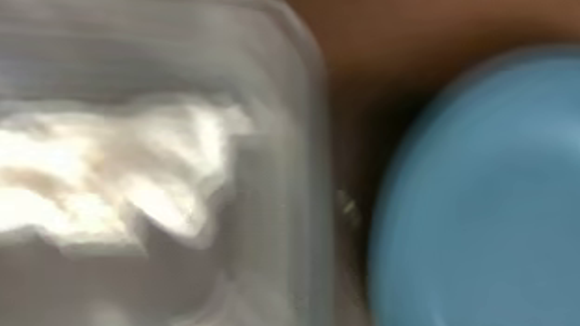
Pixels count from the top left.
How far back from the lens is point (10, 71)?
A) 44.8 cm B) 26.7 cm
B) 26.7 cm
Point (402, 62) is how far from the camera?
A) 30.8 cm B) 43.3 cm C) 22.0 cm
A) 30.8 cm
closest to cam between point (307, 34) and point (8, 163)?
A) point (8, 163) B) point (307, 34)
A) point (8, 163)
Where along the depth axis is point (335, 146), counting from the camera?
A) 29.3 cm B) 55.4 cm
A) 29.3 cm
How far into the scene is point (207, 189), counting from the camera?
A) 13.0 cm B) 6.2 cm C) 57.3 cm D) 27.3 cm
D) 27.3 cm
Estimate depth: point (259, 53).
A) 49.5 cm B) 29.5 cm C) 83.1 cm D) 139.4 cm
B) 29.5 cm
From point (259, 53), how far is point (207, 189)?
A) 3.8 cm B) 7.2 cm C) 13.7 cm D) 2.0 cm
B) 7.2 cm
